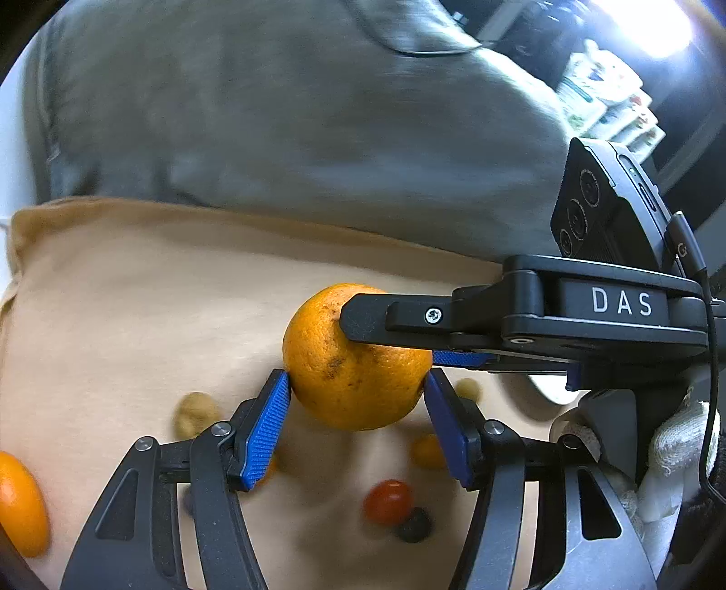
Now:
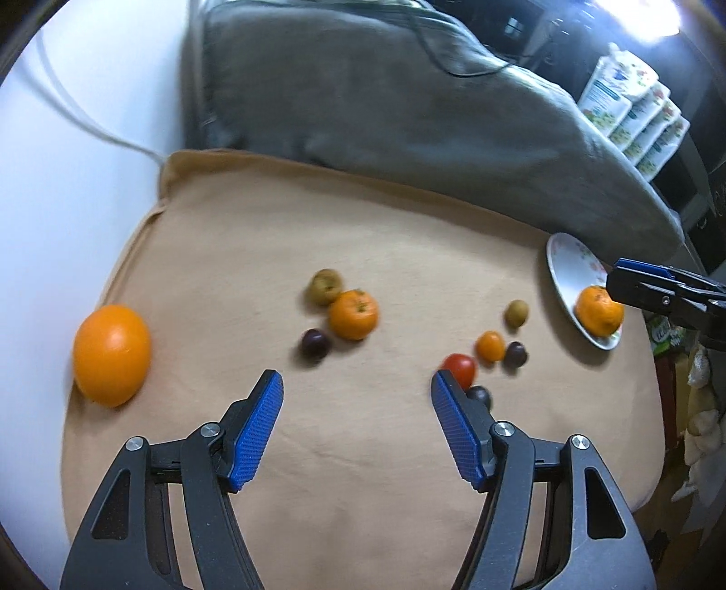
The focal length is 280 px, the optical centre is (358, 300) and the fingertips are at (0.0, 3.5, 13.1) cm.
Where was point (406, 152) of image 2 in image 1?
[310, 179]
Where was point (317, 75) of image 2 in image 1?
[178, 69]
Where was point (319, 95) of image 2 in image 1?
[182, 99]
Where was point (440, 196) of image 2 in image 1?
[361, 234]
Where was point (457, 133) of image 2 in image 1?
[391, 147]
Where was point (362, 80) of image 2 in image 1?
[242, 68]
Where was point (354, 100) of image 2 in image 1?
[230, 102]
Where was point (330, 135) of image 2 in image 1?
[200, 159]
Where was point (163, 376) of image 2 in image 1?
[61, 523]
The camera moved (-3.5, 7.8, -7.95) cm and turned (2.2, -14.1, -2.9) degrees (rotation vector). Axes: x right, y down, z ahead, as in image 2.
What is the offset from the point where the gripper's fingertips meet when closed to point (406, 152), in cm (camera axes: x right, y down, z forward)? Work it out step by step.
In image 1: (310, 179)
Lens distortion: too large to triangulate
Depth ≈ 25.3 cm
Right of the camera ≈ 4.9 cm
Down from the camera ≈ -15.0 cm
From the fingertips = (right, down, depth) − fingertips = (4.9, -15.0, 25.3) − (0.0, 3.5, 13.1) = (4.9, -18.5, 12.2) cm
Would closing now pinch that exact spot? no
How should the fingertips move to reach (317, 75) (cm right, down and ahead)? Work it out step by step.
In image 1: (178, 69)
Lens distortion: too large to triangulate
Depth ≈ 20.5 cm
Right of the camera ≈ -4.0 cm
Down from the camera ≈ -21.9 cm
From the fingertips = (right, down, depth) − fingertips = (-4.0, -21.9, 20.5) − (0.0, 3.5, 13.1) = (-4.0, -25.4, 7.4) cm
Would closing now pinch that exact spot? no
